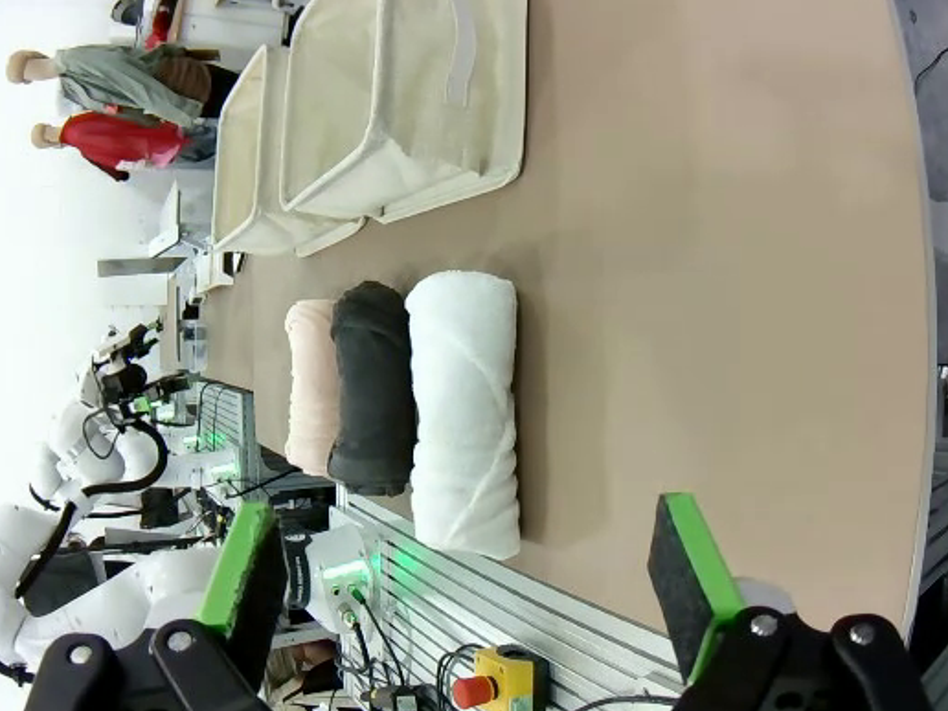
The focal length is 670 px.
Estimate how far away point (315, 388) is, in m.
0.784
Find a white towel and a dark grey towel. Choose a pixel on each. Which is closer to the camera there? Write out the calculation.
White towel: pixel (465, 507), depth ~ 46.6 cm
Dark grey towel: pixel (372, 458), depth ~ 62.7 cm
Depths: 46.6 < 62.7
Answer: white towel
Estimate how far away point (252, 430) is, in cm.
211.5
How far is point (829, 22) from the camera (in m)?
0.285
